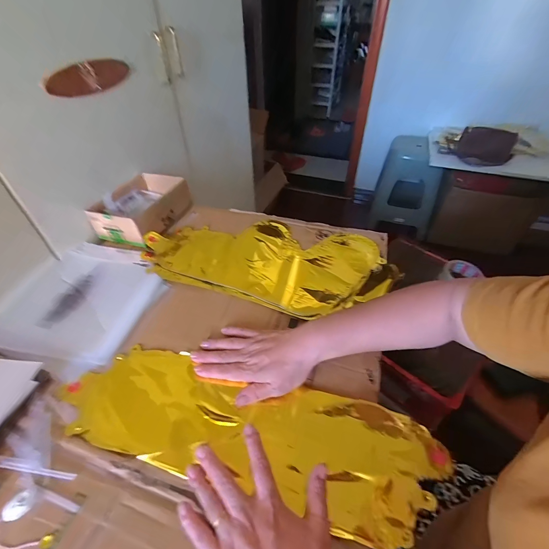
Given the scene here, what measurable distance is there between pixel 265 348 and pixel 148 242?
0.350 meters

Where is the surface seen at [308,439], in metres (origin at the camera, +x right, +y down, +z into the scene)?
(0.040, 0.193, 0.344)

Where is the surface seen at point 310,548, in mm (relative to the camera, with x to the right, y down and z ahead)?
(31, 232, 252)

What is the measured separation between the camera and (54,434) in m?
0.341

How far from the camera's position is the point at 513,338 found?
0.266 meters

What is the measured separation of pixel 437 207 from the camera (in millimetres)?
1790

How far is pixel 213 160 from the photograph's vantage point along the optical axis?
1289 mm

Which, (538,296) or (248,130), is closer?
(538,296)

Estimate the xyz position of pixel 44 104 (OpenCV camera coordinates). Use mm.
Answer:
(-441, -328, 533)

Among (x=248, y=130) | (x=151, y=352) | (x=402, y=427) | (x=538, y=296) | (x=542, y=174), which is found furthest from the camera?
(x=542, y=174)

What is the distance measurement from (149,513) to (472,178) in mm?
1963

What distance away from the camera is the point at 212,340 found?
1.381 ft

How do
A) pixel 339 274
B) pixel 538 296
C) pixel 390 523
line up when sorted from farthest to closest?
pixel 339 274 → pixel 390 523 → pixel 538 296

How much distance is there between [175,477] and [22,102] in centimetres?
67.8

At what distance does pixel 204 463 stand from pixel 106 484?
0.348 ft

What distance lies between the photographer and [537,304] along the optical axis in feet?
0.837

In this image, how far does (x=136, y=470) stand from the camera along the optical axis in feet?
1.042

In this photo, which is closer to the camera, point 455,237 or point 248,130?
point 248,130

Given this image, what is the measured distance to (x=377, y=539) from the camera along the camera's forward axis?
0.283 metres

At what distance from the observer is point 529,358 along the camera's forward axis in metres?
0.263

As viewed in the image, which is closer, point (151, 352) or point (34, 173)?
point (151, 352)

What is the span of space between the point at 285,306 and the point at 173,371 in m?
0.190

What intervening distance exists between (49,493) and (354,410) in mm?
340
